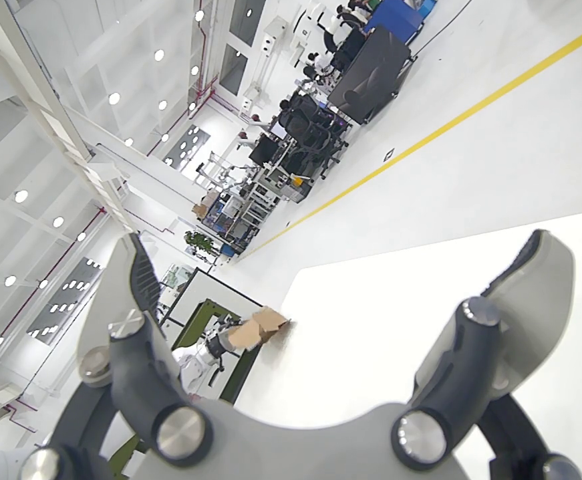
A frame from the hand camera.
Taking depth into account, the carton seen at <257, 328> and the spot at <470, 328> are 0.82 meters apart.
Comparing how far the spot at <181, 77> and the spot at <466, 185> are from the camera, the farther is the spot at <181, 77>.
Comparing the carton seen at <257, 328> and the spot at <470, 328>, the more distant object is the carton seen at <257, 328>.
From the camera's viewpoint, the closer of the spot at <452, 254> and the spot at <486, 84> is the spot at <452, 254>.
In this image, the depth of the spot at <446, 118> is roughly 2.15 meters.
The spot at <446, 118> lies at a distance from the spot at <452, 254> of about 2.14 meters.
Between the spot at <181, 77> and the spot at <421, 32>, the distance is 4.97 meters.
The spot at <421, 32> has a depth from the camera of 3.78 meters.
